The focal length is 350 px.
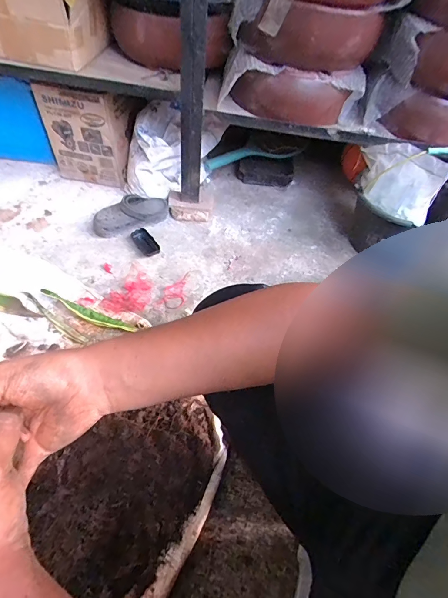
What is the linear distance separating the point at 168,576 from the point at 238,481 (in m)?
0.194

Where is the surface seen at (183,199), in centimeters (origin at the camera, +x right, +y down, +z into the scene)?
(-12.4, -30.7, 107.2)

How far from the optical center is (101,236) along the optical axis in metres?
1.040

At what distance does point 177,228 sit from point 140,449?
0.647 m

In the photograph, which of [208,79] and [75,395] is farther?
[208,79]

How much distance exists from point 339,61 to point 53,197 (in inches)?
36.36

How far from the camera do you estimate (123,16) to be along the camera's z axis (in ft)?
2.876

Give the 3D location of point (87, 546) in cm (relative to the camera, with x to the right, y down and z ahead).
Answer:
(-23.2, 42.0, 59.2)

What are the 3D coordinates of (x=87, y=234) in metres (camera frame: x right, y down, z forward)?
(-0.411, -0.193, 1.049)

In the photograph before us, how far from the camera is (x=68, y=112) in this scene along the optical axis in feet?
3.319

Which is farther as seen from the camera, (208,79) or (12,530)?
(208,79)

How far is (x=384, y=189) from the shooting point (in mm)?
882

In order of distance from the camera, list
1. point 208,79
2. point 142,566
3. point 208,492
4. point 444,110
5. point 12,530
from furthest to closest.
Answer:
1. point 208,79
2. point 444,110
3. point 208,492
4. point 142,566
5. point 12,530

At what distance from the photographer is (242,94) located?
85.4 centimetres

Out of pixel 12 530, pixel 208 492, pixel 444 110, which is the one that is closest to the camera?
pixel 12 530

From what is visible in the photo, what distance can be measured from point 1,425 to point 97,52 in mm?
1044

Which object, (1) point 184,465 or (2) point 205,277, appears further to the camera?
(2) point 205,277

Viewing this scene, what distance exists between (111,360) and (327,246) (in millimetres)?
916

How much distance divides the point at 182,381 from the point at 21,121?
1.200 meters

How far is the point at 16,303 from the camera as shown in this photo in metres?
0.889

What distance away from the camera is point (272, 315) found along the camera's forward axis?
12.74 inches

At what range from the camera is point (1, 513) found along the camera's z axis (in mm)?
242

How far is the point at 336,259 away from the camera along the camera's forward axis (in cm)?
105.6
